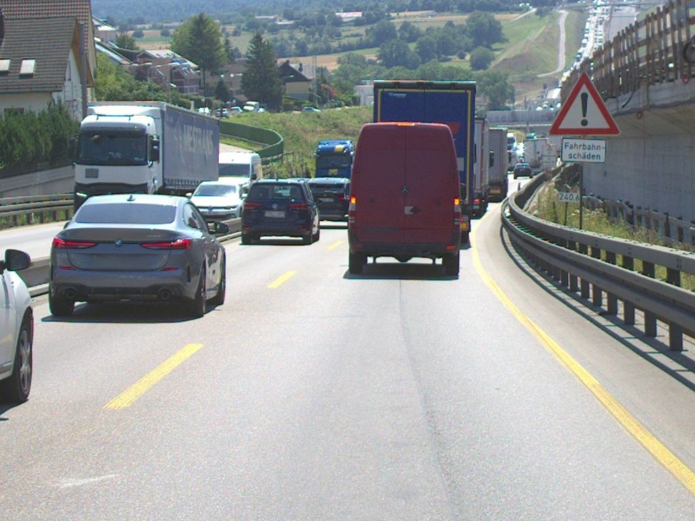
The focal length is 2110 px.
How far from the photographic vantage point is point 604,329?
23.2 metres

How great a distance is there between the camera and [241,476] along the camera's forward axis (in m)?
11.2

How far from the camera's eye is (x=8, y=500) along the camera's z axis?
10.3 meters

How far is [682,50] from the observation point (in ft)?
156

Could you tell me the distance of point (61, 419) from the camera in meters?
13.9

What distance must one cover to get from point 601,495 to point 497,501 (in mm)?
670

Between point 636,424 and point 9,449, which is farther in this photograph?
point 636,424

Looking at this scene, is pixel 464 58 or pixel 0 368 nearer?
pixel 0 368

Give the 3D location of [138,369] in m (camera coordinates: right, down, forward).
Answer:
(-1.74, 0.90, 17.60)

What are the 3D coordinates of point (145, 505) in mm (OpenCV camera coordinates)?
(-968, 1166, 10133)

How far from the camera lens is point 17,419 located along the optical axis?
45.7 ft

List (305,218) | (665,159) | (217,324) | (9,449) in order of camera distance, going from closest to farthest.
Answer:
(9,449), (217,324), (305,218), (665,159)

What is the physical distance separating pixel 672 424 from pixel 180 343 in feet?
25.2

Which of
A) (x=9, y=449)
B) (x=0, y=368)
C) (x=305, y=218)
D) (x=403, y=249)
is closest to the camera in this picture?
(x=9, y=449)

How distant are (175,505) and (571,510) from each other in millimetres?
1901

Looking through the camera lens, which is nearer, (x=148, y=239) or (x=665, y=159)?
(x=148, y=239)

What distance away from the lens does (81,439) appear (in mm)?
12896

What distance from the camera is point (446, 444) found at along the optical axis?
41.3 feet

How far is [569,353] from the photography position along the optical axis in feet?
64.0

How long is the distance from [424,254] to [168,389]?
21.5 m

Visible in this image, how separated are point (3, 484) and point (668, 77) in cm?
4087

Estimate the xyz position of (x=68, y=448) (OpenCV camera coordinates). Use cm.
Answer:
(-163, 110, 1241)

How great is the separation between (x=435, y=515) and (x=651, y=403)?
223 inches
